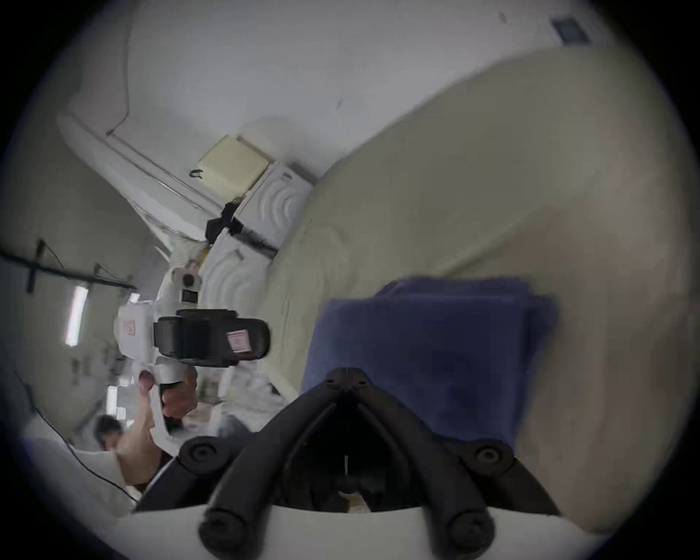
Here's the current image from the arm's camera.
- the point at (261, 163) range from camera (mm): 1310
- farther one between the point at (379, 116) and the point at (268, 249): point at (268, 249)
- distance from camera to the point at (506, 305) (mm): 117
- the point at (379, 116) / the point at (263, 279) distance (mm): 1118
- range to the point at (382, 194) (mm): 392
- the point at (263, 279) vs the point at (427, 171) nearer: point at (427, 171)
